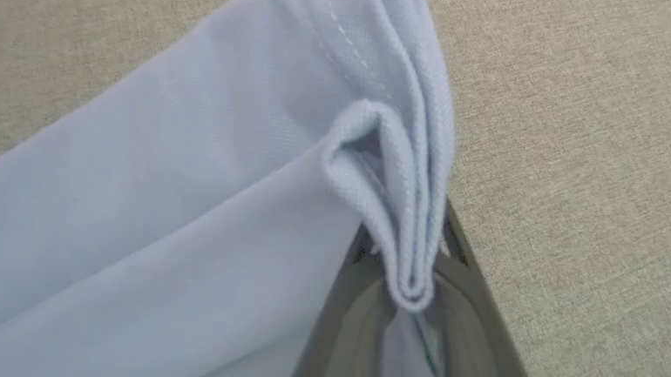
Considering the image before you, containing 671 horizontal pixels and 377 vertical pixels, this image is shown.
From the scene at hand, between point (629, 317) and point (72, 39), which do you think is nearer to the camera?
point (629, 317)

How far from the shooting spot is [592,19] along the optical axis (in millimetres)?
190

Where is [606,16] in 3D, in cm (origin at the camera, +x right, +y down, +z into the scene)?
(13.4, -8.5, 19.1)

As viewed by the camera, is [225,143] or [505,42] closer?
[225,143]

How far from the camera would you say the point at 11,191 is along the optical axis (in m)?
0.17

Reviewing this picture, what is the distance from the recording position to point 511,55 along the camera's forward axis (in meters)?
0.18

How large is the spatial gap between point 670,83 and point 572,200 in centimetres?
8.2

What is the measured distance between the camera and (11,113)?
174 mm

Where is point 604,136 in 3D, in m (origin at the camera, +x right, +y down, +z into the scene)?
(0.117, -0.022, 0.172)

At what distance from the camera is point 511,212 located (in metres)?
0.16

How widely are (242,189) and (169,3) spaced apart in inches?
3.64

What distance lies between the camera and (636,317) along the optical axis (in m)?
0.15

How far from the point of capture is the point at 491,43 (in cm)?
18.7

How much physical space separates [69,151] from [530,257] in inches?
7.01

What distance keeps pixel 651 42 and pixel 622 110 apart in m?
0.05

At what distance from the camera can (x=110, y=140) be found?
17.1cm

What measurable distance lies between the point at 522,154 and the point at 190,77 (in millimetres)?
135

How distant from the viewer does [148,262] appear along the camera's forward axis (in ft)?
0.51

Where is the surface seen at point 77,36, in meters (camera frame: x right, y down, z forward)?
(-0.105, -0.063, 0.184)

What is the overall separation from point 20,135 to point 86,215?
4.0cm
